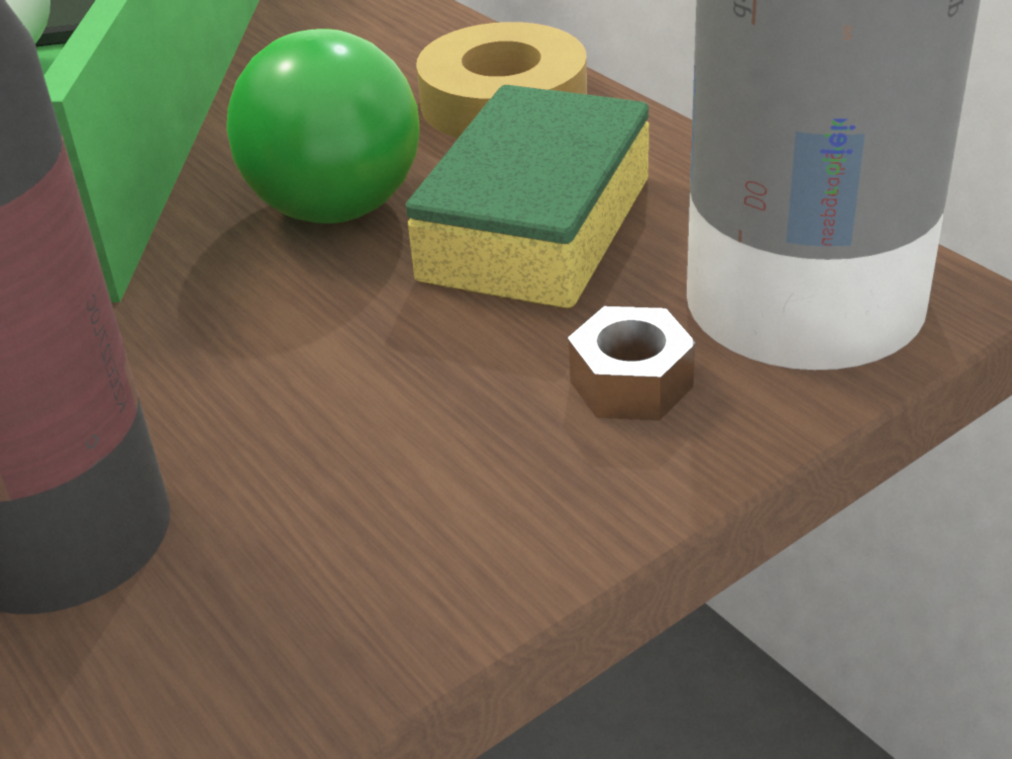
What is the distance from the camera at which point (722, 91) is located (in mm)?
372

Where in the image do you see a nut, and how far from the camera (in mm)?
(632, 380), 388 mm

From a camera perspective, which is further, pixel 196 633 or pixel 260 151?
pixel 260 151

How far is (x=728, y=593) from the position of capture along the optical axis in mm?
1369

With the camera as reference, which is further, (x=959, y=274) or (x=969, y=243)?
(x=969, y=243)

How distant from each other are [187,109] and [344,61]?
0.112 metres

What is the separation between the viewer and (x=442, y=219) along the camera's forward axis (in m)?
0.435

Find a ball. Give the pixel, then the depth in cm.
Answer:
[323, 126], 44.4 cm

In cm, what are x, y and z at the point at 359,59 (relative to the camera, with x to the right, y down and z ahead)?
(-4.9, -10.6, 45.3)

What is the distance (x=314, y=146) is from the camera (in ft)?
1.462

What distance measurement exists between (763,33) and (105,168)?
22.1 cm

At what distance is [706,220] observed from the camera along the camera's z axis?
40.4 cm

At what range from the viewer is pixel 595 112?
1.568 ft

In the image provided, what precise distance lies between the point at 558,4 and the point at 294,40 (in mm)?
762

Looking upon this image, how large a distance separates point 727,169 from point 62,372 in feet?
0.618

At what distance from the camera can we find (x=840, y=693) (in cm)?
128.3

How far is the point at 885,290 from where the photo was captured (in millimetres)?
395

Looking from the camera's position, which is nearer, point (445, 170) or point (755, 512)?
point (755, 512)

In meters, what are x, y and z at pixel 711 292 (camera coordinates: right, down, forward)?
(0.063, -0.027, 0.416)
